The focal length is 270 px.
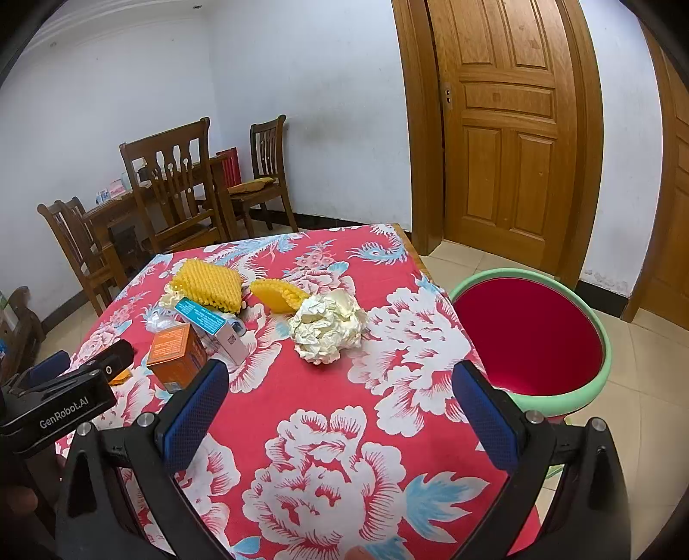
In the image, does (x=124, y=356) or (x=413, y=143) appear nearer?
(x=124, y=356)

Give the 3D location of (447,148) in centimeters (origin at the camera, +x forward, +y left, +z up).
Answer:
(132.7, -62.0, 80.7)

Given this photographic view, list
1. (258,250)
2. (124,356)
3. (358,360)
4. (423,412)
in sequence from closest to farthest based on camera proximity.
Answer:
(124,356)
(423,412)
(358,360)
(258,250)

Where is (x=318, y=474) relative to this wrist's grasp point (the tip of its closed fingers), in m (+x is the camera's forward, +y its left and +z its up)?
(0.017, 0.018, -0.092)

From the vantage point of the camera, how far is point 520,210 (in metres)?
1.195

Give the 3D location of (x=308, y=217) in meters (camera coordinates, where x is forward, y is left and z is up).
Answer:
(2.008, 0.265, 0.528)

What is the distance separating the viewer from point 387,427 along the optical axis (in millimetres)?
173

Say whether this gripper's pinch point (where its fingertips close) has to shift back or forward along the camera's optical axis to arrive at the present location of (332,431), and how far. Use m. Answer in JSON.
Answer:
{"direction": "forward", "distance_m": 0.046}

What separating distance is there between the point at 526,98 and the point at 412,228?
3.387 feet

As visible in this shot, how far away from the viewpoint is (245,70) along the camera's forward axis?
5.286ft

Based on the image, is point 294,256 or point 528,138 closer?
point 294,256

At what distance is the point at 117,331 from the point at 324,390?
34.8 cm

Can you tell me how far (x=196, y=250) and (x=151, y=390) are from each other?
383 mm

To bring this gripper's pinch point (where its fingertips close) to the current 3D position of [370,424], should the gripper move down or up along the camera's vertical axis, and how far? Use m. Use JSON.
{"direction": "down", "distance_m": 0.067}

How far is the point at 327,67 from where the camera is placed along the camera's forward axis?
48.18 inches

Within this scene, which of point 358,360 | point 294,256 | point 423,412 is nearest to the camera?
point 423,412

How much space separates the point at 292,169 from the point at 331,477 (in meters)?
2.018

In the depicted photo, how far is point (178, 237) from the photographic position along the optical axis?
1.058 m

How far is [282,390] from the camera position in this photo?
0.211m

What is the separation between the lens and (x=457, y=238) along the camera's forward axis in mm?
1564

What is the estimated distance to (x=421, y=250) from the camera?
4.936ft

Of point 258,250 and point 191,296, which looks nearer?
point 191,296

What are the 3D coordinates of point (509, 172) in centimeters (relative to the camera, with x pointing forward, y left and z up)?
(113.9, -90.8, 61.6)

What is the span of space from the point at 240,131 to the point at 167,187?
151.0cm

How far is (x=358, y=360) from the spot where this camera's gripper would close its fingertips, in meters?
0.108

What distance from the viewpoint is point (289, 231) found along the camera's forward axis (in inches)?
80.86

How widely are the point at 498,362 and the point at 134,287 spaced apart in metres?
0.722
